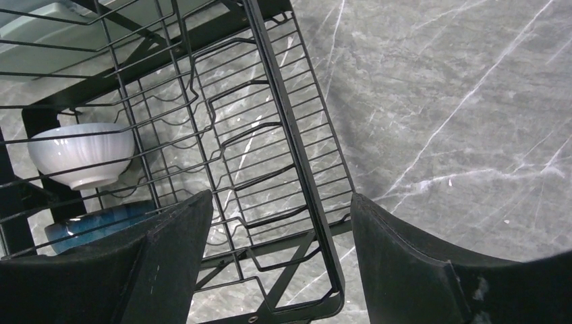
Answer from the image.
Gripper needs clearance from the dark blue bowl at pixel x=127, y=212. Right or left?
A) left
B) right
=> B
Suppose the round white ceramic bowl at pixel x=62, y=154 doesn't move. Would the gripper need to move left to come in line with it?
A) Yes
B) No
=> A
If the robot picked up the round white ceramic bowl at pixel x=62, y=154 and carried it over to the dark blue bowl at pixel x=127, y=212, would it move up or down in the image?
A) up
B) down
=> B
